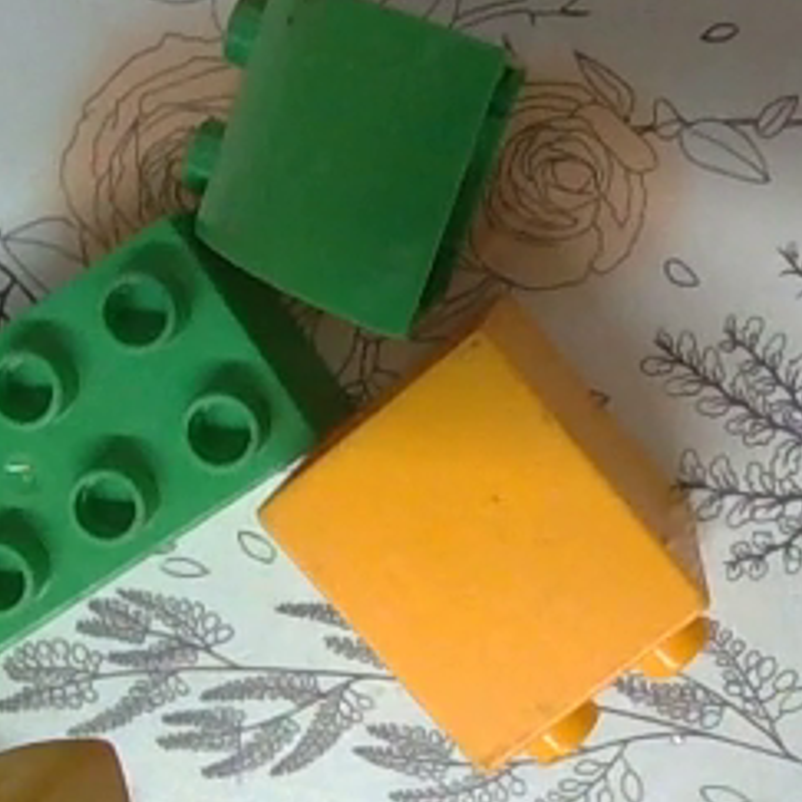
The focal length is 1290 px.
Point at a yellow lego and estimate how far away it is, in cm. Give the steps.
Location: (486, 523)
Edge pixels: (384, 407), (615, 674)
Size in pixels = √((615 − 384)² + (674 − 407)²) = 353 px
Actual size ≈ 3.8 cm
Distance = focal length × actual size ÷ size in pixels = 1290 × 3.8 ÷ 353 = 13.9 cm
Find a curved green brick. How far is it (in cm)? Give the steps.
Location: (341, 176)
Edge pixels: (290, 295), (390, 11)
Size in pixels = √((390 − 290)² + (295 − 11)²) = 301 px
Actual size ≈ 3.1 cm
Distance = focal length × actual size ÷ size in pixels = 1290 × 3.1 ÷ 301 = 13.3 cm
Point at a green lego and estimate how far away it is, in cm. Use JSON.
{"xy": [156, 387], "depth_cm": 14.7}
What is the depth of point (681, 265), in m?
0.16
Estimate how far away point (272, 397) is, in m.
0.15
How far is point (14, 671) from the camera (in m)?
0.17
